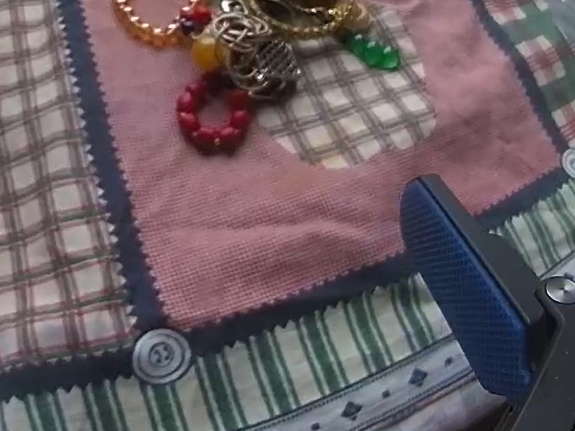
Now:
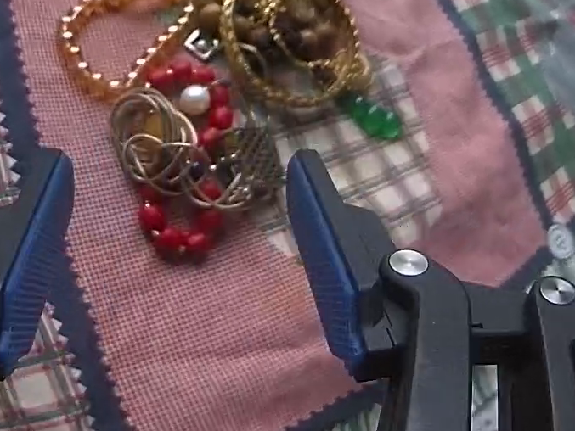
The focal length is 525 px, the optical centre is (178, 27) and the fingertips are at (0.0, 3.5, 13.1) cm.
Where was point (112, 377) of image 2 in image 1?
[141, 237]
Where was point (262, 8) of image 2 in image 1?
out of view
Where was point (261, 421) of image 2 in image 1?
[264, 284]
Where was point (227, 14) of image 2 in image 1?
out of view
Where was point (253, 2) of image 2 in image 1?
out of view
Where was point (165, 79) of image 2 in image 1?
[191, 22]
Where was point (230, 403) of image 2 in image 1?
[237, 265]
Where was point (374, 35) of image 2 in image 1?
out of view
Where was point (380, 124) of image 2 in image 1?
[379, 56]
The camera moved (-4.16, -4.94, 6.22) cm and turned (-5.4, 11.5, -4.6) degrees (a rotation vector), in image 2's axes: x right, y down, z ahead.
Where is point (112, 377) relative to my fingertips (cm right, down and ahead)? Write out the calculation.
In image 1: (141, 237)
Lens distortion: too large to triangulate
Depth ≈ 14.2 cm
Right of the camera ≈ -2.2 cm
Down from the camera ≈ 11.4 cm
Offset = (right, down, depth) - fingertips = (-2.2, 11.4, 14.2) - (0.0, 3.5, 13.1) = (-2.2, 7.9, 1.1) cm
Is that point where the fingertips would close? no
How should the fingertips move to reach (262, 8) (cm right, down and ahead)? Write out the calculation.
In image 1: out of view, so can't triangulate
Depth ≈ 23.1 cm
Right of the camera = (x - centre x) * depth / focal length = (262 - 178) * 23.1 / 525 = 3.7 cm
Down from the camera = (y - centre y) * depth / focal length = (8 - 27) * 23.1 / 525 = -0.8 cm
Offset = (right, down, depth) - fingertips = (3.7, -0.8, 23.1) - (0.0, 3.5, 13.1) = (3.7, -4.3, 10.0) cm
Is that point where the fingertips would close? no
